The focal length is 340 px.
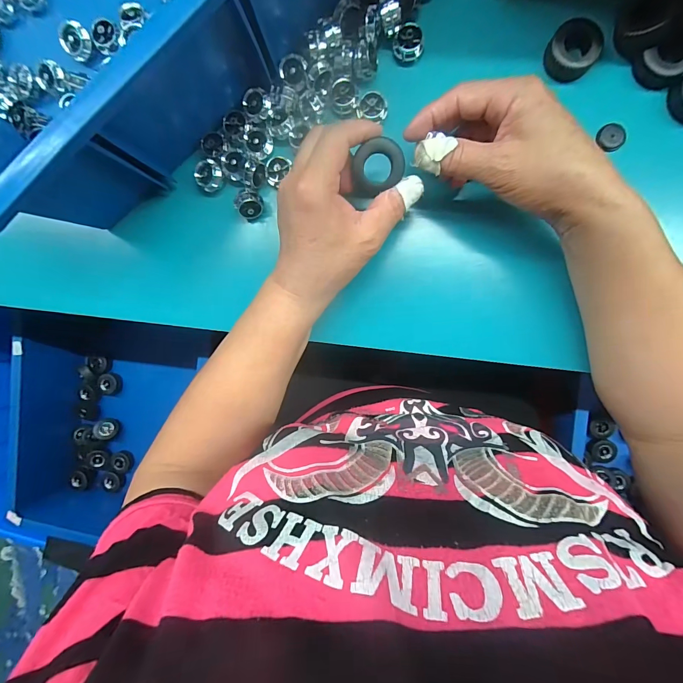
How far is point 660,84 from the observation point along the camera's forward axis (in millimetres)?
275

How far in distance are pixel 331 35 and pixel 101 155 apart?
0.202 metres

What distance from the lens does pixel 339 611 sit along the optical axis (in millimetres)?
142

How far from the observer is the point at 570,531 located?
166 millimetres

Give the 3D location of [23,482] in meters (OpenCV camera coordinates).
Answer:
(-0.494, 0.219, 0.534)

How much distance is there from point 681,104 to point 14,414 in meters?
0.853

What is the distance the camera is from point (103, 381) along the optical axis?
0.584 meters

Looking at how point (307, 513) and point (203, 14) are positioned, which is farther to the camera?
point (203, 14)

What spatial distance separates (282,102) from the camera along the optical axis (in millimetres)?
285

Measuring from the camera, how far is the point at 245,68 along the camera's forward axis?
0.280 meters

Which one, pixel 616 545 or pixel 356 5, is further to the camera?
pixel 356 5

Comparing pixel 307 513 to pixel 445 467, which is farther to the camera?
pixel 445 467

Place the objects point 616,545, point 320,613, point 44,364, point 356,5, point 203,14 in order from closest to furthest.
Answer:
1. point 320,613
2. point 616,545
3. point 203,14
4. point 356,5
5. point 44,364

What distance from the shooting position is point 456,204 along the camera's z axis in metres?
0.315

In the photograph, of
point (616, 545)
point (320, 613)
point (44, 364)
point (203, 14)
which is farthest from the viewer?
point (44, 364)

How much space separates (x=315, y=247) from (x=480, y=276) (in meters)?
0.150

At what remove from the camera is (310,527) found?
176 mm

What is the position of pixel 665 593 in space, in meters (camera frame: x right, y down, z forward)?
(0.143, 0.111, 0.152)

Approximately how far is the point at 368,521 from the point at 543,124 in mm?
253

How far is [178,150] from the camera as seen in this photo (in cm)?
31.5

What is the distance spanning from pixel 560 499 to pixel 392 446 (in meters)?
0.098

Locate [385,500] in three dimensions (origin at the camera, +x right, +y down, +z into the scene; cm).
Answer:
(2.4, 8.8, 19.0)

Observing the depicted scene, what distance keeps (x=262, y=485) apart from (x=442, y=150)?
9.80 inches
